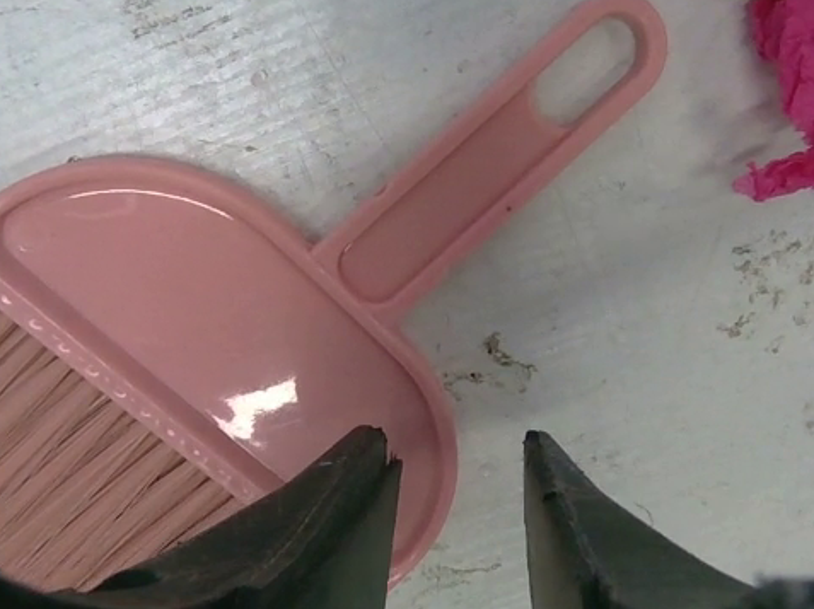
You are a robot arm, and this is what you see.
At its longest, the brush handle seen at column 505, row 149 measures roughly 3 in.
